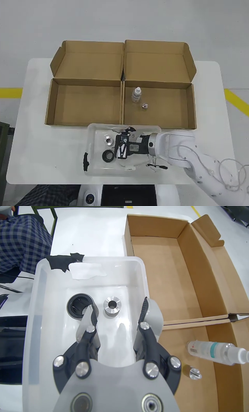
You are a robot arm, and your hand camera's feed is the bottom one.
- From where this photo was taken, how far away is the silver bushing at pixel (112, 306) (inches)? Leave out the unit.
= 8.4
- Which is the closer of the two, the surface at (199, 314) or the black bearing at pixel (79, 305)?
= black bearing at pixel (79, 305)
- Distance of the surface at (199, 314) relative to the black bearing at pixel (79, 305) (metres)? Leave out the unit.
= 0.331
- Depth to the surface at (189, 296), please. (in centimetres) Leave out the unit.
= 27.8
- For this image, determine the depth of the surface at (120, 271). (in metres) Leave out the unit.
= 0.210
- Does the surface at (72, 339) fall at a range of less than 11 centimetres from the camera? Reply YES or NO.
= NO
